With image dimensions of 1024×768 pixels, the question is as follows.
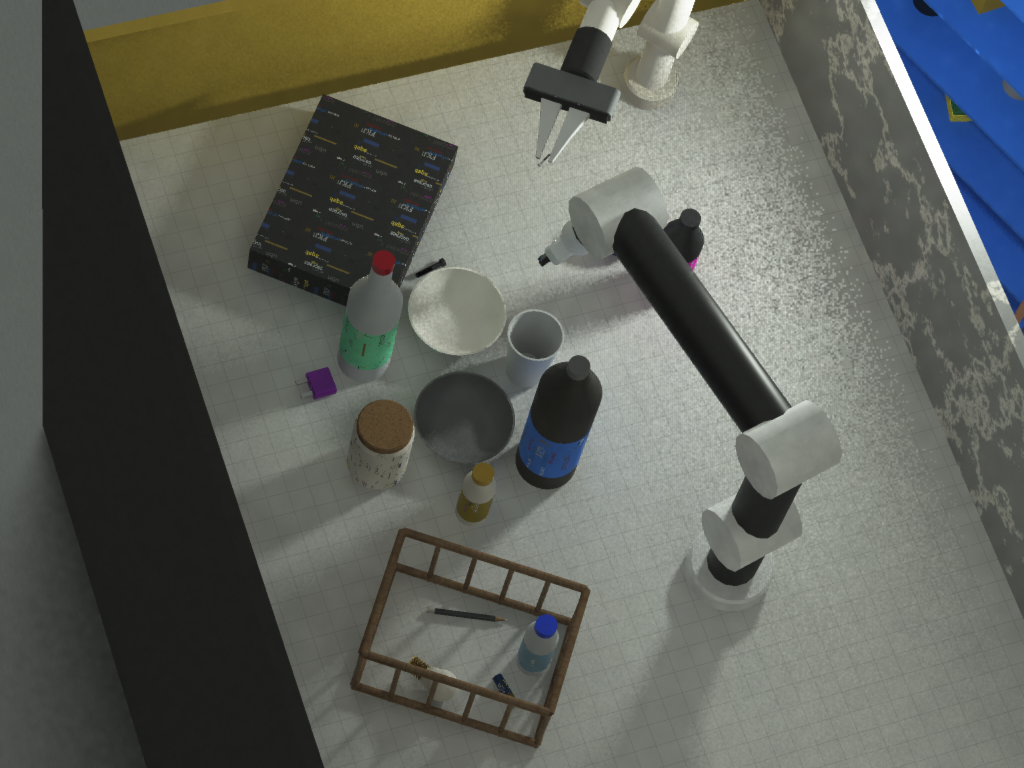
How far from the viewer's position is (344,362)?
4.422 metres

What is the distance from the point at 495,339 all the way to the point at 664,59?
509 mm

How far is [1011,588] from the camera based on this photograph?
4.440m

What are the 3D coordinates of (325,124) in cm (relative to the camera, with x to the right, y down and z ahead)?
(-27.3, -38.0, 455.9)

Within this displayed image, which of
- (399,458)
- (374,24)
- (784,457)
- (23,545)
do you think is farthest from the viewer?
(23,545)

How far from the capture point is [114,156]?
12.999ft

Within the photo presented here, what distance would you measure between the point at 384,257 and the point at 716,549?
0.604 meters

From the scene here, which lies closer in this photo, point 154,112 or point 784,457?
point 784,457

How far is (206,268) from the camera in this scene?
176.91 inches

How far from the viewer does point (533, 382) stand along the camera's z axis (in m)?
4.462

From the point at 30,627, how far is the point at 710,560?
140.6cm

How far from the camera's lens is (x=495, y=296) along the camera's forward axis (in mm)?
4500

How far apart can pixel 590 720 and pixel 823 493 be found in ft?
1.632

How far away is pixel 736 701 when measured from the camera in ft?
14.145

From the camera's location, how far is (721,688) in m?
4.317

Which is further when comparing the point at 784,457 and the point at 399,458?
the point at 399,458

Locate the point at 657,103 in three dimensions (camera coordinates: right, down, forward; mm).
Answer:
(219, -423, 4692)
